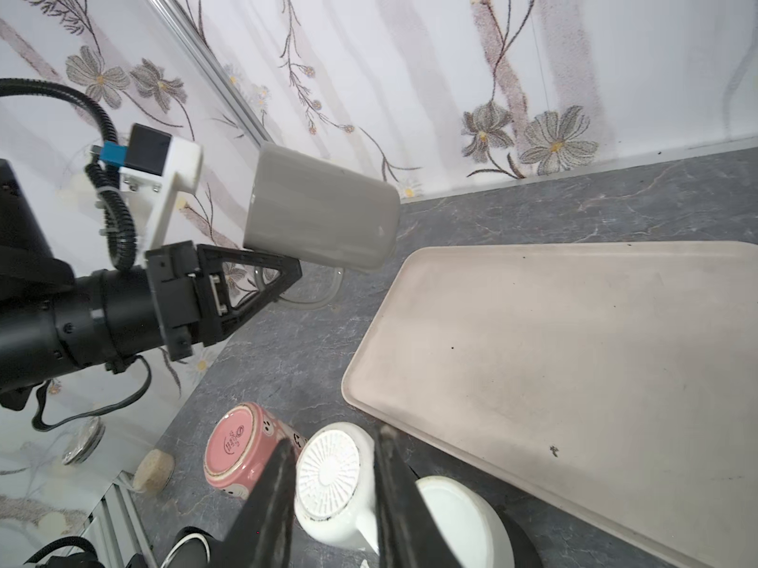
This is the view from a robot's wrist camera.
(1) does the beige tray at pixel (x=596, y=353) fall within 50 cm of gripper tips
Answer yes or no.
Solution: yes
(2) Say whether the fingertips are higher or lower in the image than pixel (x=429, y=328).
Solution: lower
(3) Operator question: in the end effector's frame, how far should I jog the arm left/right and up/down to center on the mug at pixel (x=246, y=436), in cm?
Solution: 9.1 to the left / 21.8 down
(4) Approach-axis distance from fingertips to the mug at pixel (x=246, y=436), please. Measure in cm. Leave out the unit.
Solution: 17.5
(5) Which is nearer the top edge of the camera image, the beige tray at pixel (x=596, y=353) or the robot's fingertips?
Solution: the beige tray at pixel (x=596, y=353)
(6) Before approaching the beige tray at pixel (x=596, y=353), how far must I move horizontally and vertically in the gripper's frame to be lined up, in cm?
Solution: 25.8 to the right / 11.8 down
